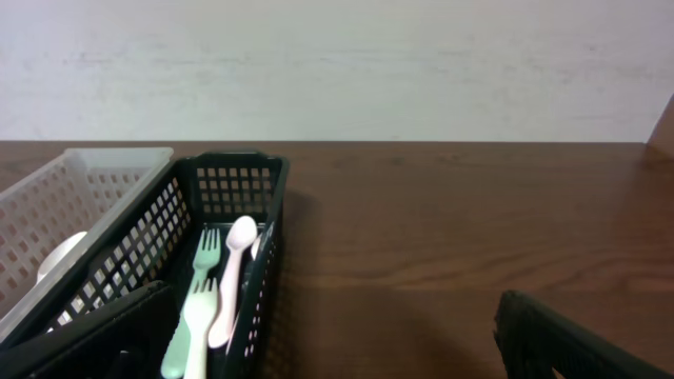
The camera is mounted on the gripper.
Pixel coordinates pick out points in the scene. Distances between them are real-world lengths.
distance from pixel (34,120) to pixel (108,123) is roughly 0.135 m
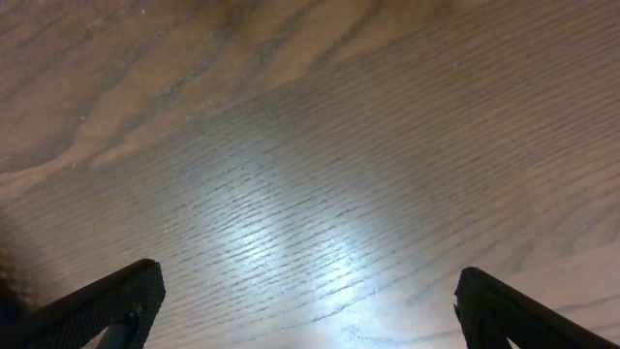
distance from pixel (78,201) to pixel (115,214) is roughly 0.023 m
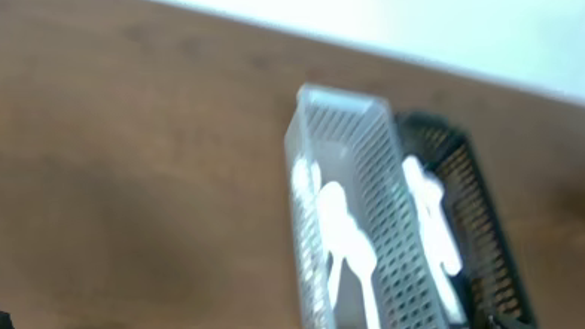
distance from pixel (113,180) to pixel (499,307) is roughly 0.472 m
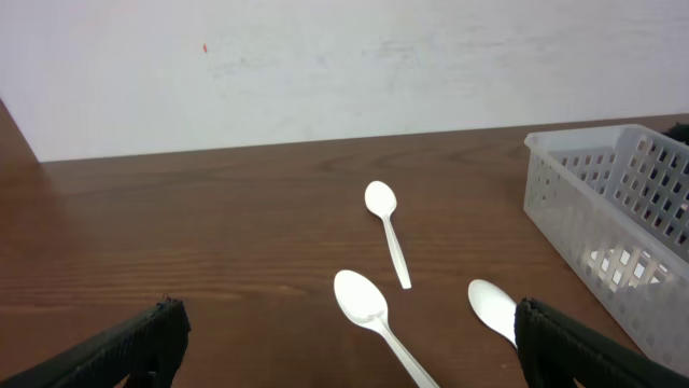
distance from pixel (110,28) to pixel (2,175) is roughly 0.321 m
